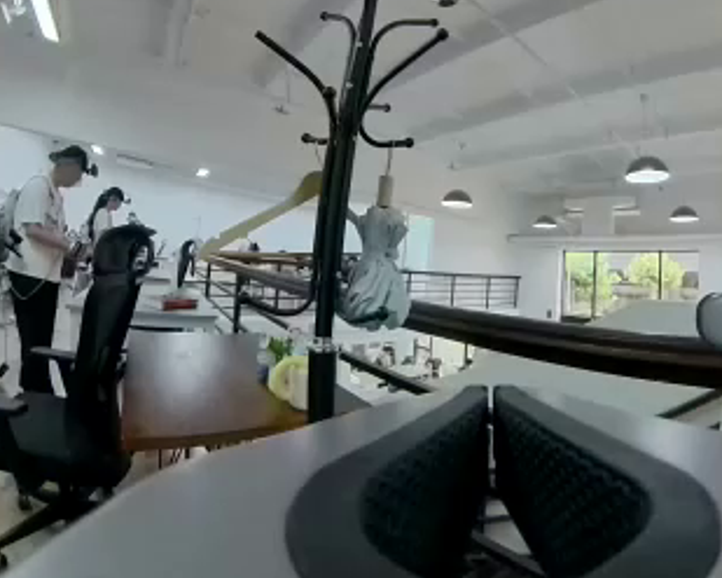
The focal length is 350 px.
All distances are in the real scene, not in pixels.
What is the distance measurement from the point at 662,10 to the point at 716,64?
3.152 ft

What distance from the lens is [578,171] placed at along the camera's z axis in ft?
14.452

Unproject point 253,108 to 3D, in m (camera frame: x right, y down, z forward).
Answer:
(-1.618, -2.401, 4.710)

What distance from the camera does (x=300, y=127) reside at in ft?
16.332

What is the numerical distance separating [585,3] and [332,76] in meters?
3.133

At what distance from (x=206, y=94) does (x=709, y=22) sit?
601.5 cm

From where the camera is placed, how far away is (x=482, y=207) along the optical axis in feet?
15.867

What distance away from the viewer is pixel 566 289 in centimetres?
444.6

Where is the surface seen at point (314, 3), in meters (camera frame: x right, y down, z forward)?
(-0.654, -2.693, 2.902)

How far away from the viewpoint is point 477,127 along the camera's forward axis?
452.3 centimetres

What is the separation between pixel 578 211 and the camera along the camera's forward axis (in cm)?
439.3

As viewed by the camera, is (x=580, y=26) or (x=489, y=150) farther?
(x=489, y=150)

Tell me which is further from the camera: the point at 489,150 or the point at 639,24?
the point at 489,150

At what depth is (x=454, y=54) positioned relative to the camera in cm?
328.8

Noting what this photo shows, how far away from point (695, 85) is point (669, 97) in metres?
0.370

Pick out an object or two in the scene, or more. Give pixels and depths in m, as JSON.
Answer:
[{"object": "stand", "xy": [323, 237], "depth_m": 0.614}]

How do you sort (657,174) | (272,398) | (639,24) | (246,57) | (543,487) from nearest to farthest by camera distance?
1. (543,487)
2. (272,398)
3. (639,24)
4. (657,174)
5. (246,57)

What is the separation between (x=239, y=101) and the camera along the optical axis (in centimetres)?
464.5
